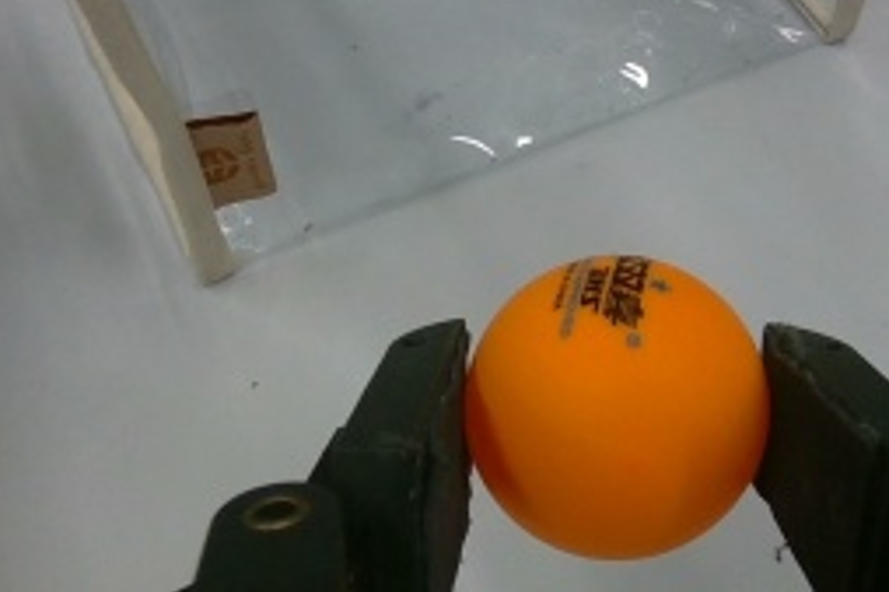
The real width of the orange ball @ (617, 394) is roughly 3.3 centimetres.
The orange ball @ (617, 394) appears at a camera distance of 7.2 centimetres.
